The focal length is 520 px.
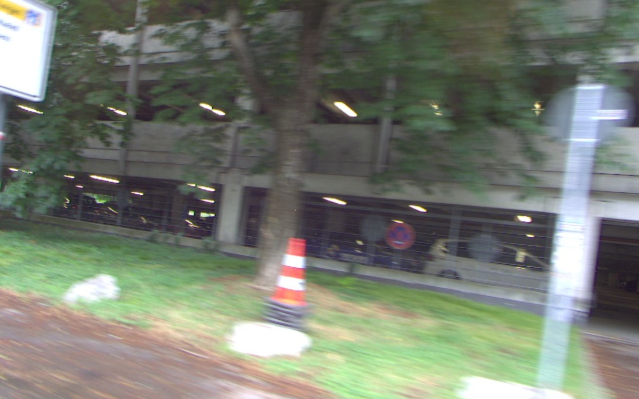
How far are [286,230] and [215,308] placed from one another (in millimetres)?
1888

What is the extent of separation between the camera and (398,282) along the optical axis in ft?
38.1

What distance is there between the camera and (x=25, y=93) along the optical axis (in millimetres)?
6892

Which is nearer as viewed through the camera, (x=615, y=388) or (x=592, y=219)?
(x=615, y=388)

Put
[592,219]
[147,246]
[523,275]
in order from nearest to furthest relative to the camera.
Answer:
[592,219], [147,246], [523,275]

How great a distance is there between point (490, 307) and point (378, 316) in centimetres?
325

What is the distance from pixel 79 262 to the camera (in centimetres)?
957

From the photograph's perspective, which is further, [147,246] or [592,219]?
[147,246]

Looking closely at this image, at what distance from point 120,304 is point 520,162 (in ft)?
26.9

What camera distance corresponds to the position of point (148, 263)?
33.8 ft

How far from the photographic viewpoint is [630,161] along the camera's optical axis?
8353 mm

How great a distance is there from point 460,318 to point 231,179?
736 cm

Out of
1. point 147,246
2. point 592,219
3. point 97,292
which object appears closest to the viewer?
point 97,292

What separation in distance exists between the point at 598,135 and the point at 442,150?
6.35m

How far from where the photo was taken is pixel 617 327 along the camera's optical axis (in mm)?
12639

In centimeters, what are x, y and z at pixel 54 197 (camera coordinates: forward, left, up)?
(1088, 584, 5)

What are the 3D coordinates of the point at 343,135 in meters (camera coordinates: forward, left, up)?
(12.65, -0.53, 1.45)

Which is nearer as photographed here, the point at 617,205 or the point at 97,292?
the point at 97,292

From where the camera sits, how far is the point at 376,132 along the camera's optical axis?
12.3m

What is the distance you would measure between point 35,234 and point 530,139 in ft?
35.9

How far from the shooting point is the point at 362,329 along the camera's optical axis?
6.80 meters

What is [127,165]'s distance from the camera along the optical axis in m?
15.4

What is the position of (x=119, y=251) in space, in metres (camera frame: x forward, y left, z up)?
(11.27, 4.53, -1.12)
